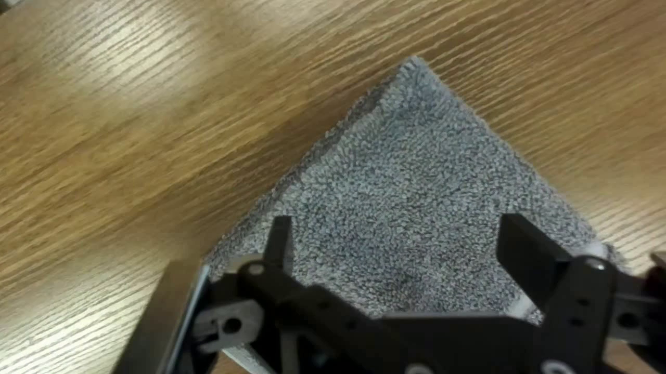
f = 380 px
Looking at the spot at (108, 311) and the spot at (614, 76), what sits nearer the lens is the spot at (614, 76).
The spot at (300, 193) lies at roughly twenty centimetres from the camera.
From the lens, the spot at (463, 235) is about twenty-one centimetres away.
